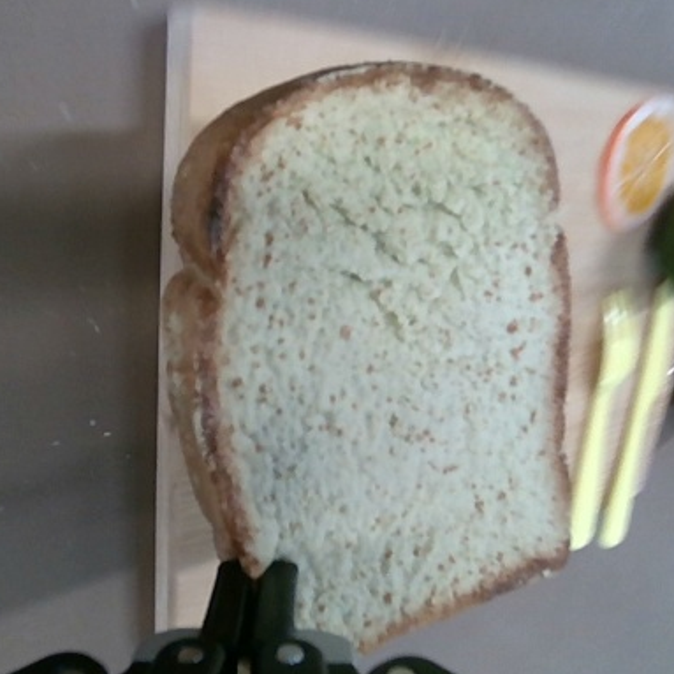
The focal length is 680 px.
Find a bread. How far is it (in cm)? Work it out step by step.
Pixel: (365, 301)
Edges: (365, 65), (365, 648)
Apparent span = 648 − 65 = 583 px
Real span ≈ 13.6 cm
Distance = focal length × real span ÷ apparent span = 680 × 13.6 ÷ 583 = 15.9 cm
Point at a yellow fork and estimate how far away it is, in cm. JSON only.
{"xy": [620, 319], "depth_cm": 34.2}
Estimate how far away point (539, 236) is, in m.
0.164
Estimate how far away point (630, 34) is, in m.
0.311
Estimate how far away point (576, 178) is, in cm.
29.9
